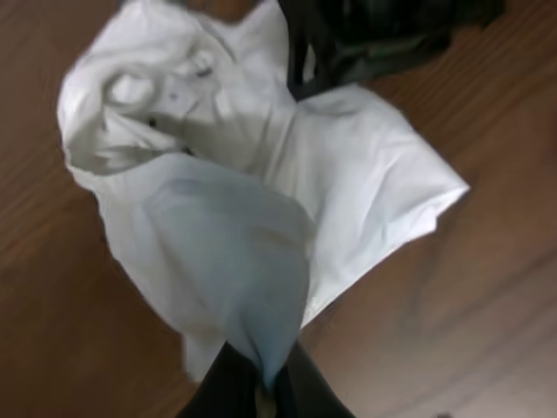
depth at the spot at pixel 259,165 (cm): 24.2
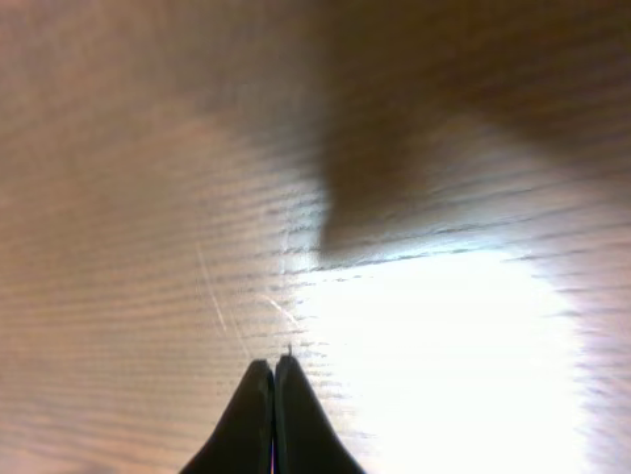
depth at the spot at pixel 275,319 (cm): 12.4
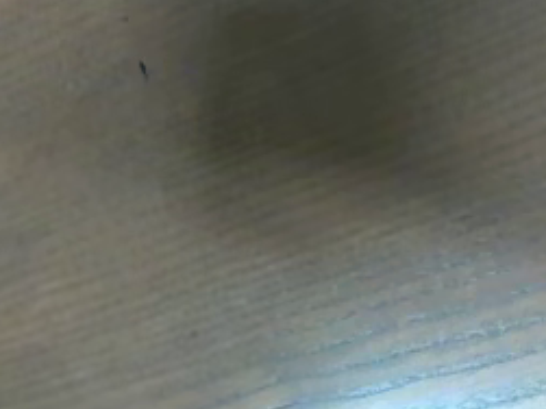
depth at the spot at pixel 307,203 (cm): 22.3
